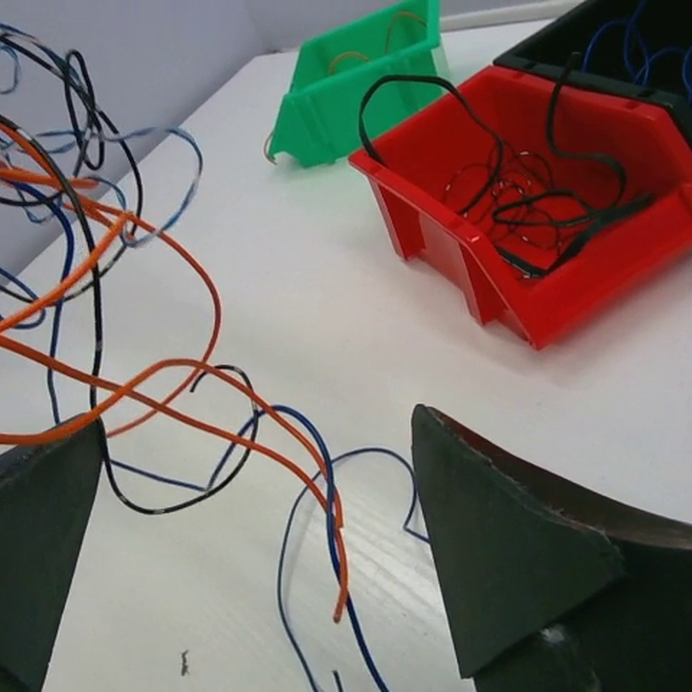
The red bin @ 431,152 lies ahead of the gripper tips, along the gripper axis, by 27.7 centimetres.
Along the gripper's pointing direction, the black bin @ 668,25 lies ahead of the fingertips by 31.1 centimetres.
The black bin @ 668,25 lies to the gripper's right.
